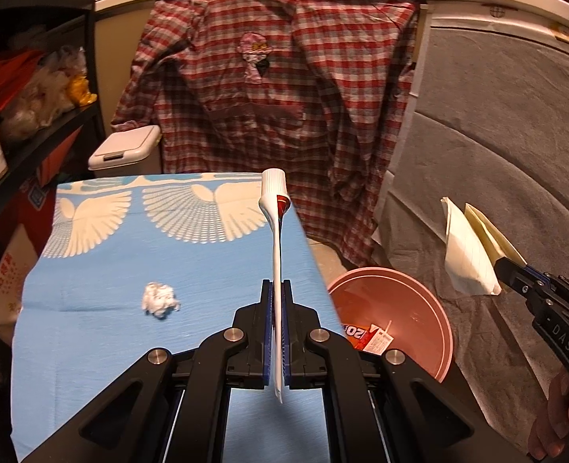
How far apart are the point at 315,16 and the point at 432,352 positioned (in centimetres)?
72.1

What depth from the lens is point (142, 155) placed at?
528mm

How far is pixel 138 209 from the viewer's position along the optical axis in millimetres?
382

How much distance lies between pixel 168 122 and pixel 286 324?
0.772 metres

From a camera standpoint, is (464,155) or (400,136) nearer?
(464,155)

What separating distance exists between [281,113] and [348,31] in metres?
0.284

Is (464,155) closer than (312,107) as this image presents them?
Yes

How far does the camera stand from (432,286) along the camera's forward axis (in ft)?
1.318

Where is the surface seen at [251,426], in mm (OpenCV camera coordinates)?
(-29, 186, 176)

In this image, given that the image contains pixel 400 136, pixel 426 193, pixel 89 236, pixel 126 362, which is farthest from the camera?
pixel 400 136

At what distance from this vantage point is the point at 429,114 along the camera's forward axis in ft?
1.193

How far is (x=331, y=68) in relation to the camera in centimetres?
43.3

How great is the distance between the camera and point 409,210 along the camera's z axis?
455mm

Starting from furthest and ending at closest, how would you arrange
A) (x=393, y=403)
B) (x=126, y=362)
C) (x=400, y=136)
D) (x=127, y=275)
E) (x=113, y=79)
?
(x=113, y=79) > (x=400, y=136) > (x=127, y=275) > (x=126, y=362) > (x=393, y=403)

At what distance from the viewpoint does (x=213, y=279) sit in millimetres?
308

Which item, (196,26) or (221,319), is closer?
(221,319)

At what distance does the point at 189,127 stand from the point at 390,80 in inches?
24.20

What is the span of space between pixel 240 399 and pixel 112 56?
0.896 metres

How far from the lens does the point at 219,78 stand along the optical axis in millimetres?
581

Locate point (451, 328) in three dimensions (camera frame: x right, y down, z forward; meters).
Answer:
(0.307, 0.179, 0.344)

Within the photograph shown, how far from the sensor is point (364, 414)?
45 mm

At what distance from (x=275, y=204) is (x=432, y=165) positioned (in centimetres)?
38.9

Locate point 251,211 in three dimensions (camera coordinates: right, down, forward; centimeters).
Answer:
(-5.7, -3.5, 41.9)
